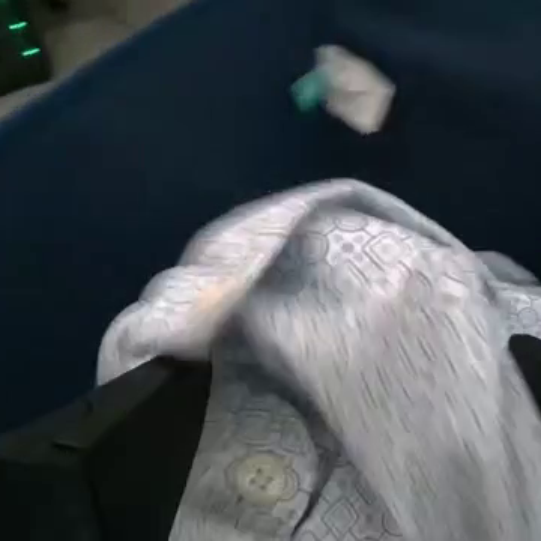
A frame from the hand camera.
Query: What lateral and vertical jog brings the TCP onto the line toward the grey cloth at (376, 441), in meters? Digits only. Count left and down as positive.
Result: (-0.002, +0.015)
